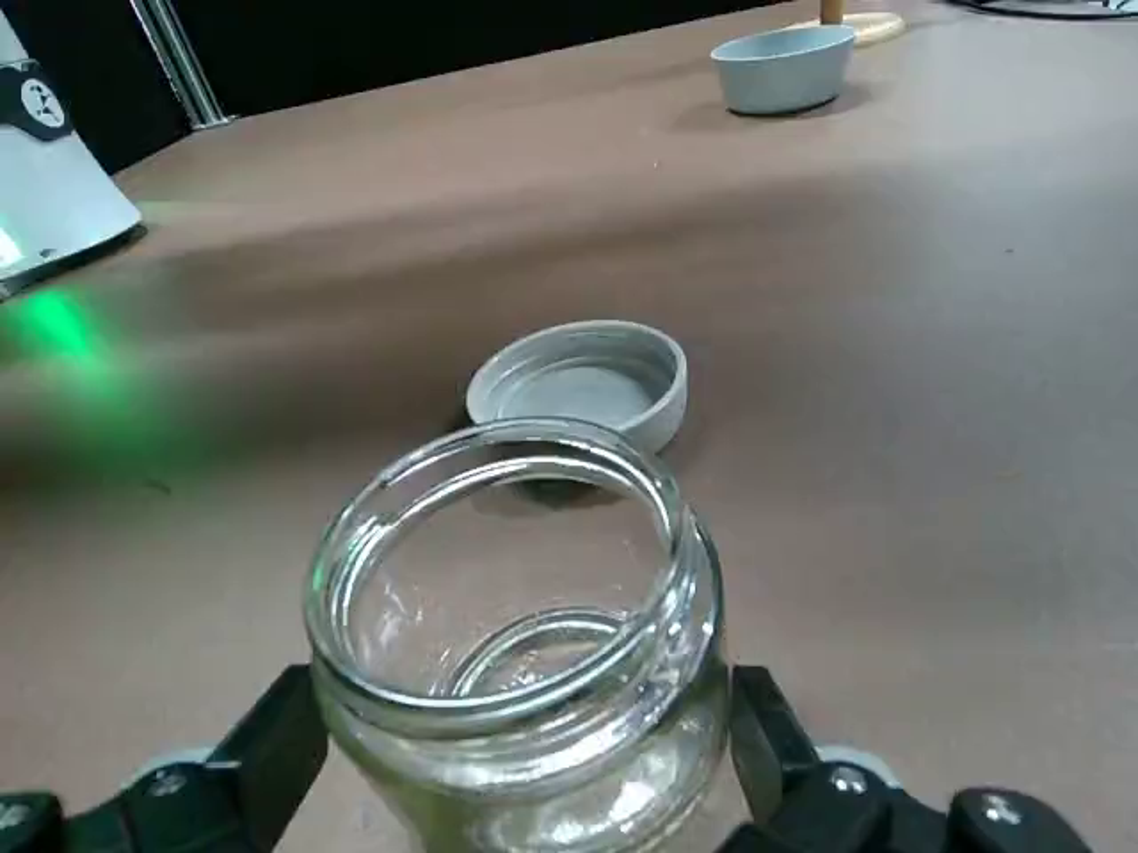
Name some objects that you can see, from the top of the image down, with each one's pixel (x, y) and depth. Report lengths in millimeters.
- light blue bowl: [792, 70]; 540 mm
- white device: [57, 207]; 578 mm
- white round lid: [630, 379]; 279 mm

